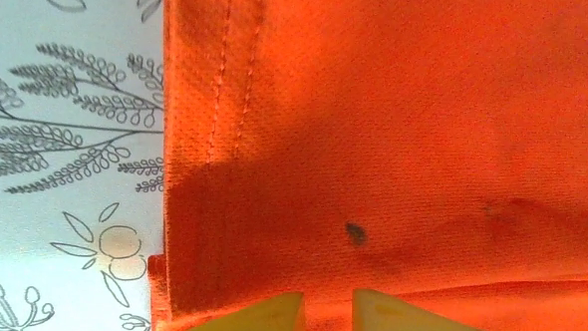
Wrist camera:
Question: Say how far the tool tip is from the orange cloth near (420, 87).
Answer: Something like 6.8 centimetres.

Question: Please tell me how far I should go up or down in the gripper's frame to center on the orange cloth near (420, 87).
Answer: Shift 4.3 centimetres up.

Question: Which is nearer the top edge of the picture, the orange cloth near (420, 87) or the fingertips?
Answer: The orange cloth near (420, 87) is nearer the top of the picture than the fingertips.

